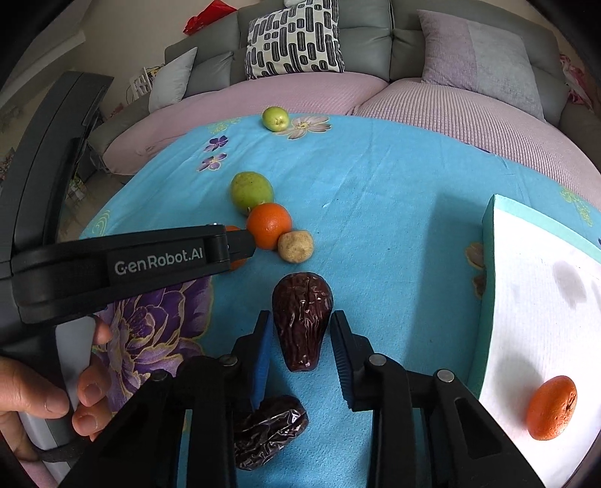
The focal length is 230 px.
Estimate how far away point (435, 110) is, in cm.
29.9
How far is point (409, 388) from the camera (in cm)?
6.0
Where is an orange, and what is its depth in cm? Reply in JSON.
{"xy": [268, 221], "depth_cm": 16.1}
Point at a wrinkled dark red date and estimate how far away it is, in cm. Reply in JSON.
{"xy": [301, 298], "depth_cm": 11.7}
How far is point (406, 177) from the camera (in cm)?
19.5
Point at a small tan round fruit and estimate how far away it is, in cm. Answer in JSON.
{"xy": [295, 246], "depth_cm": 15.3}
